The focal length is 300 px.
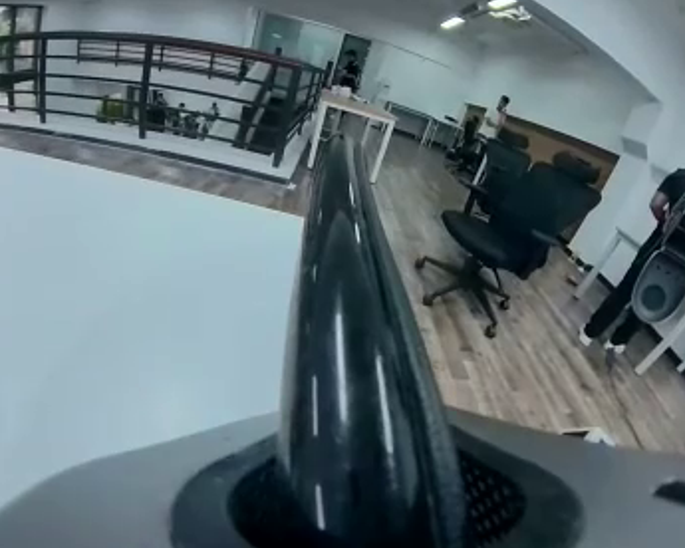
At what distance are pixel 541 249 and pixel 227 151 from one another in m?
2.680

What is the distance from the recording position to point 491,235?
1578mm

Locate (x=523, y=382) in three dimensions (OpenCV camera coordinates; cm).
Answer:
(91.4, 56.9, 134.9)

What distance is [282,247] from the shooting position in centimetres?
40.8

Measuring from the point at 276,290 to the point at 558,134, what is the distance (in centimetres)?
510.8

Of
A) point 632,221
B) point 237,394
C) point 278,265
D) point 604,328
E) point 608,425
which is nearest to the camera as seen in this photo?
point 237,394

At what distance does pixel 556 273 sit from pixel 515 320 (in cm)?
141.9

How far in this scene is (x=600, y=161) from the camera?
2.896 m

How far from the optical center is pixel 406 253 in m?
2.105

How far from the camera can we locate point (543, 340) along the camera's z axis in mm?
1678

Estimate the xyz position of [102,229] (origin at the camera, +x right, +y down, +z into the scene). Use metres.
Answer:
(-0.318, -0.054, 0.340)

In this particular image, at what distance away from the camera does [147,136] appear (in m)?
2.473

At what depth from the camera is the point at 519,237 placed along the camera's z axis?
1.556m

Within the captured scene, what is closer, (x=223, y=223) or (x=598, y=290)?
(x=223, y=223)

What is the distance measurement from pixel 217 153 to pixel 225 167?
24.7cm

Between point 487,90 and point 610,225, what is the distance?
13.080ft

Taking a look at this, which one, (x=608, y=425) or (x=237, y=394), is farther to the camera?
(x=608, y=425)

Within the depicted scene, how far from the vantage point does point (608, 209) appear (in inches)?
105.87

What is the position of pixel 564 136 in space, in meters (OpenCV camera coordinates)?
(3.265, -2.016, 3.490)

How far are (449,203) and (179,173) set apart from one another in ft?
9.557

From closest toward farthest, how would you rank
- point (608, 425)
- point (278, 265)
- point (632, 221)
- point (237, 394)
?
1. point (237, 394)
2. point (278, 265)
3. point (608, 425)
4. point (632, 221)

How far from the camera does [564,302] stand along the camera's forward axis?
85.98 inches

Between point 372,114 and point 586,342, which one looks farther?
point 372,114
